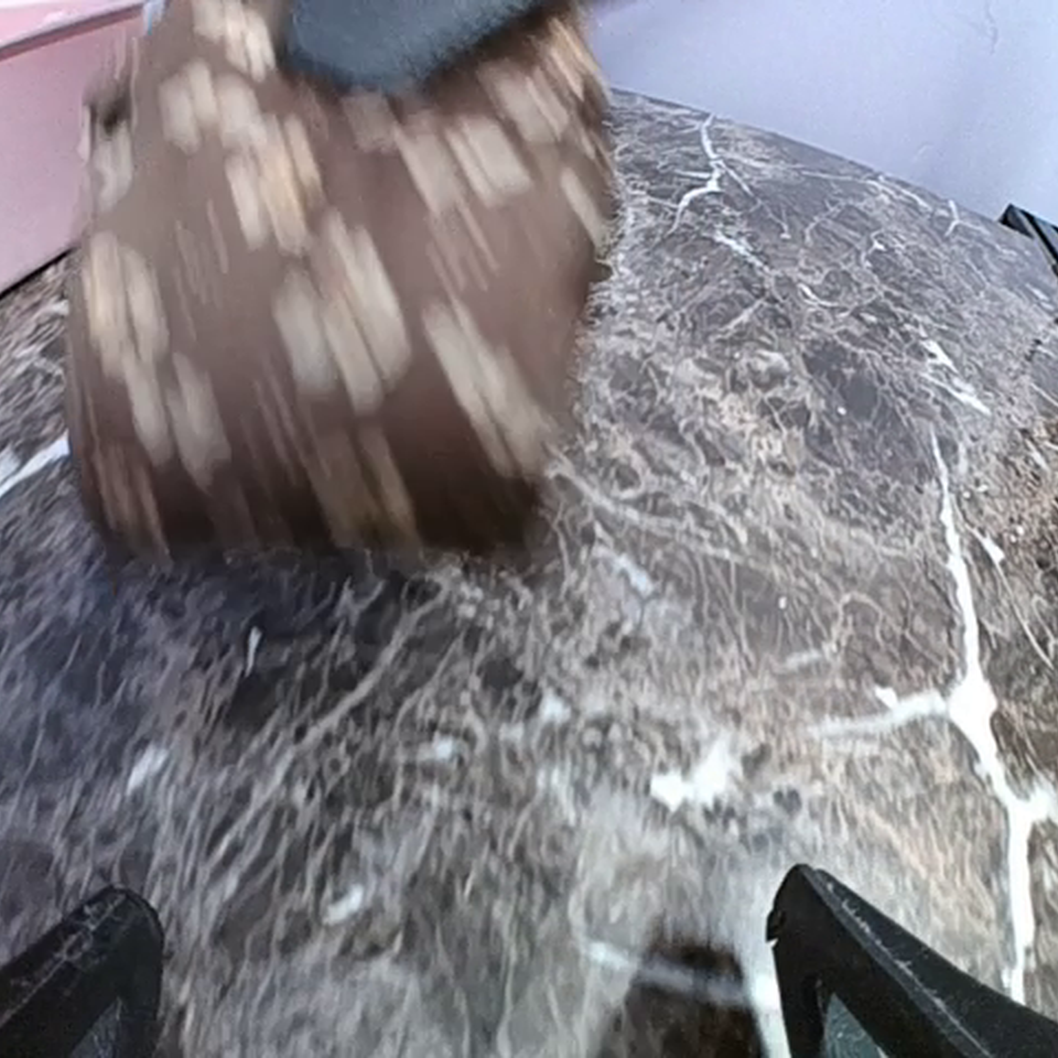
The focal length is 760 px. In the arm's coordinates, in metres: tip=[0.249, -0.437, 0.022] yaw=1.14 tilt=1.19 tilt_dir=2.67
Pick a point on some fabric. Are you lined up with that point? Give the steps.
Fabric: at (329, 285)
Where the gripper would land if lowered straight down: (461, 950)
Offset right in the image ≈ -0.019 m
Offset up in the image ≈ 0.037 m
Image right, in the arm's axes = (cos(yaw), sin(yaw)) = (cos(1.14), sin(1.14)) = (0.418, 0.909)
Image up, in the arm's axes = (-sin(yaw), cos(yaw)) = (-0.909, 0.418)
Move = offset right · image right + offset up · image up = -0.019 · (0.418, 0.909) + 0.037 · (-0.909, 0.418) = (-0.042, -0.002) m
New position = tip + move = (0.249, -0.437) + (-0.042, -0.002) = (0.207, -0.439) m
Length of the move = √((-0.042)² + (-0.002)²) = 0.042 m
Lined up (within 0.02 m)? 0.042 ≥ 0.02, so no
